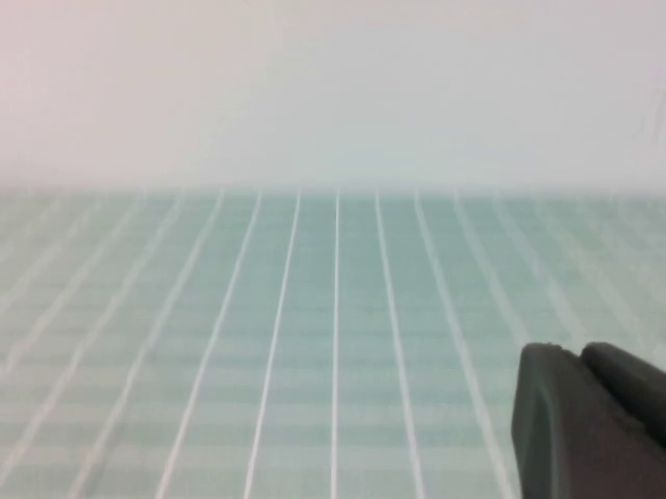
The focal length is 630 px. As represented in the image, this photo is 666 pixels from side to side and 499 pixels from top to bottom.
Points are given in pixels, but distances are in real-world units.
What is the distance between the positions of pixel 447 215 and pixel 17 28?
1.774ft

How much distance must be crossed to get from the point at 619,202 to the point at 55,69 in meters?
0.692

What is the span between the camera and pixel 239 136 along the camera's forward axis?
0.782m

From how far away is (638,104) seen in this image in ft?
2.466

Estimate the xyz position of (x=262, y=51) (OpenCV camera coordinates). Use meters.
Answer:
(-0.076, -0.241, 0.732)

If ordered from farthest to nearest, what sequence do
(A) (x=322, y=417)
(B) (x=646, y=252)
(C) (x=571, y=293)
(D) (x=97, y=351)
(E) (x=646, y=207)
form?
1. (E) (x=646, y=207)
2. (B) (x=646, y=252)
3. (C) (x=571, y=293)
4. (D) (x=97, y=351)
5. (A) (x=322, y=417)

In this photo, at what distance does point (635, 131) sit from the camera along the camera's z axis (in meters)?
0.767

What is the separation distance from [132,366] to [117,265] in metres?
0.184

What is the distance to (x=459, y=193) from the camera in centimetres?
79.8

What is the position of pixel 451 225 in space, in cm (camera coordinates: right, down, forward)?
(13.8, -3.8, 70.7)

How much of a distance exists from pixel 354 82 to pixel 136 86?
0.851 feet

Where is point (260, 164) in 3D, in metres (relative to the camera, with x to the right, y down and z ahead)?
(-0.087, -0.120, 0.799)

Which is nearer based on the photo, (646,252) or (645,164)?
(646,252)

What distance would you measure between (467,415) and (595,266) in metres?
0.274

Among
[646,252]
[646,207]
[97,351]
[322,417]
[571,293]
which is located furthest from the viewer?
[646,207]

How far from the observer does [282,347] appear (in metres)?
0.487

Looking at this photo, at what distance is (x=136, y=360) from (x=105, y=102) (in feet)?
1.358

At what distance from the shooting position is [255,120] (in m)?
0.771

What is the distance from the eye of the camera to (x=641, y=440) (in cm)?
8.0

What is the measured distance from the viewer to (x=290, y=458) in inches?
14.93

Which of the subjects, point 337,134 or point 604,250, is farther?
point 337,134

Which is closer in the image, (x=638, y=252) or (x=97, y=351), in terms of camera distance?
(x=97, y=351)

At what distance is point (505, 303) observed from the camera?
0.545m
